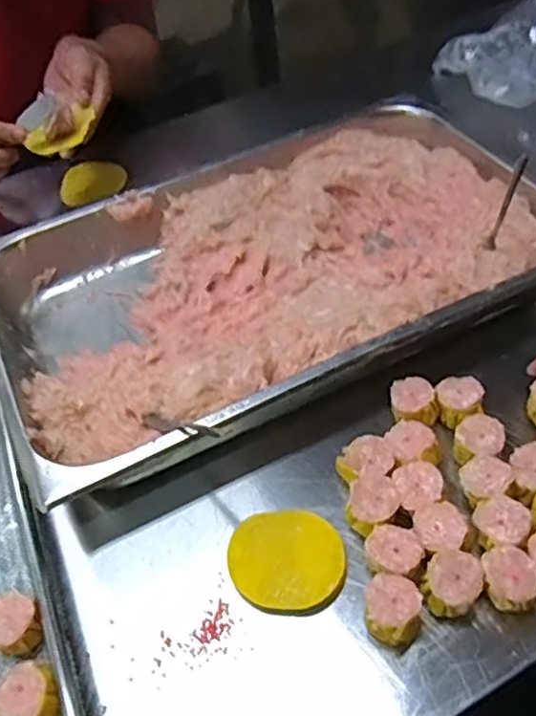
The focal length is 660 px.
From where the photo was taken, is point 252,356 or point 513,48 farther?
point 513,48

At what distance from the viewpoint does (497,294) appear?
53.9 cm

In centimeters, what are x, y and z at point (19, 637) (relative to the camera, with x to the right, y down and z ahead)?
(-16.1, 18.1, 42.3)

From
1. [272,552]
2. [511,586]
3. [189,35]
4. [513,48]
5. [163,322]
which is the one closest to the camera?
[511,586]

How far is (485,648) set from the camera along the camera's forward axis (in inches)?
16.53

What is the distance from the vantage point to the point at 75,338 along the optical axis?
0.652 metres

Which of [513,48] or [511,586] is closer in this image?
[511,586]

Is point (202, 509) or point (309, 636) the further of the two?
point (202, 509)

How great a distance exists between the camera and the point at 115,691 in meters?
0.430

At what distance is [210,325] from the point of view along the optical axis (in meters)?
0.615

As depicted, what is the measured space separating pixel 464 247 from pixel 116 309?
13.61 inches

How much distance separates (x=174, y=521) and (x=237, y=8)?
4.281 feet

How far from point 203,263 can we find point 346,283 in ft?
0.478

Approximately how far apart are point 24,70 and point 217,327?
0.599 metres

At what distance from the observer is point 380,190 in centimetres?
71.4

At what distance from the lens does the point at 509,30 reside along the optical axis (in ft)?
2.809

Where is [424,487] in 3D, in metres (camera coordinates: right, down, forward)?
(0.113, 0.093, 0.467)

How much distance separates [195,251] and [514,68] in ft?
1.755

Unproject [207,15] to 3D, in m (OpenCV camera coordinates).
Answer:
(-0.134, -0.766, 1.510)

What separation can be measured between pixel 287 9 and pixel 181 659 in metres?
1.673

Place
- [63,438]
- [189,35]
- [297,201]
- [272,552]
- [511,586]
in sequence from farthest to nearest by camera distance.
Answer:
[189,35] > [297,201] > [63,438] > [272,552] > [511,586]

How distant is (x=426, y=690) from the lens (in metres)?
0.406

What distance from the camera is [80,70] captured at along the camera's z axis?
71.8 centimetres
